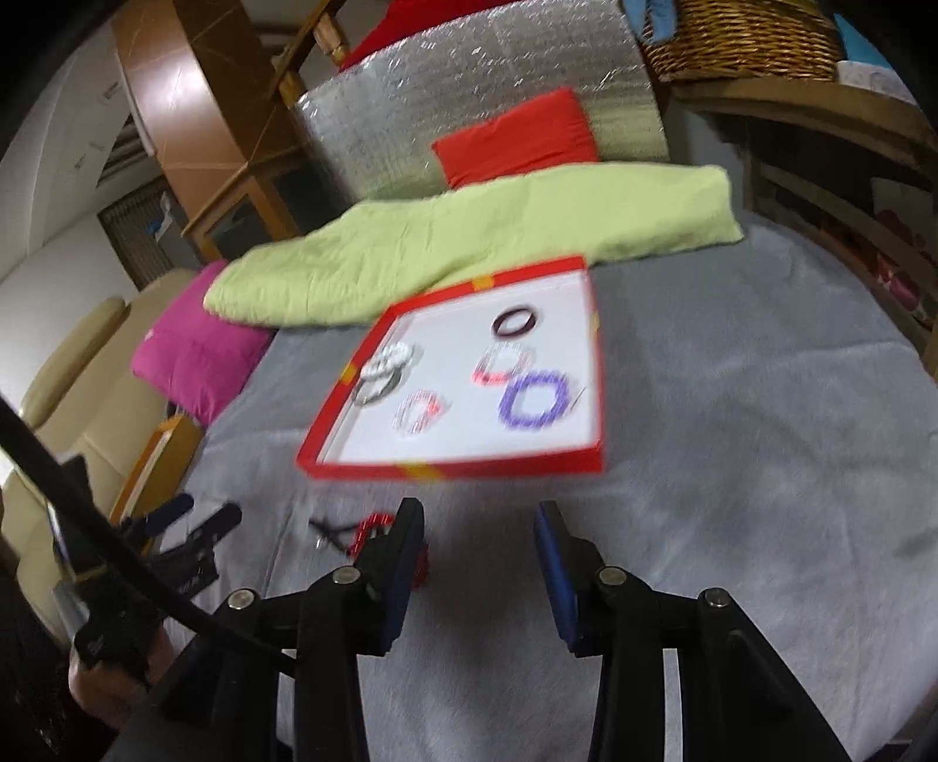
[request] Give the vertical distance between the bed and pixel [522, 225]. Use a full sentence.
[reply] Relative to the bed, the height of pixel [522, 225] is 5.9 centimetres.
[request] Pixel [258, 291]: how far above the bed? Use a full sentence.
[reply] Pixel [258, 291] is 13.3 centimetres above the bed.
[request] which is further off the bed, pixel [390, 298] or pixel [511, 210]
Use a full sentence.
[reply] Of pixel [390, 298] and pixel [511, 210], pixel [511, 210] is higher.
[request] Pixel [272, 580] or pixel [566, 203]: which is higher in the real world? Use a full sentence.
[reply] The one that's higher is pixel [566, 203].
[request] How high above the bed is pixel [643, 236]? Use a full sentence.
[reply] Relative to the bed, the height of pixel [643, 236] is 3.5 centimetres.
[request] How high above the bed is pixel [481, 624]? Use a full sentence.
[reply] Relative to the bed, the height of pixel [481, 624] is 0.0 centimetres.
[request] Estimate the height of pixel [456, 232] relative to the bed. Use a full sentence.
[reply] Relative to the bed, the height of pixel [456, 232] is 7.6 centimetres.
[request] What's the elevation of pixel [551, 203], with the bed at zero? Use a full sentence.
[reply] Relative to the bed, the height of pixel [551, 203] is 7.6 centimetres.
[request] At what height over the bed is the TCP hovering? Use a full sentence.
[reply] To bring its tips level with the bed, the hand must descend 9.3 centimetres.
